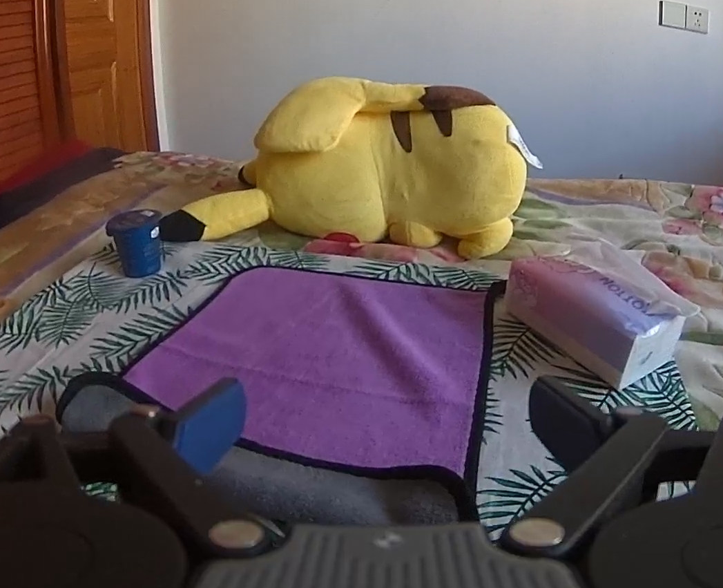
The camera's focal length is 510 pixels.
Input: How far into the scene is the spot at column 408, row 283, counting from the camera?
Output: Close to 54.2 cm.
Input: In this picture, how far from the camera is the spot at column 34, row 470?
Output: Its depth is about 7.5 cm.
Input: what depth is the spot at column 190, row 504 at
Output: Around 6.4 cm.
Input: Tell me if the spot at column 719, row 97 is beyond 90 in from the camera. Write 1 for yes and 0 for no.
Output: 0
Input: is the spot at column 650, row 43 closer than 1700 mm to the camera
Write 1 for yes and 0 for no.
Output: 1
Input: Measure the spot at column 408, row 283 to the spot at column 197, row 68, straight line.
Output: It's about 160.7 cm.
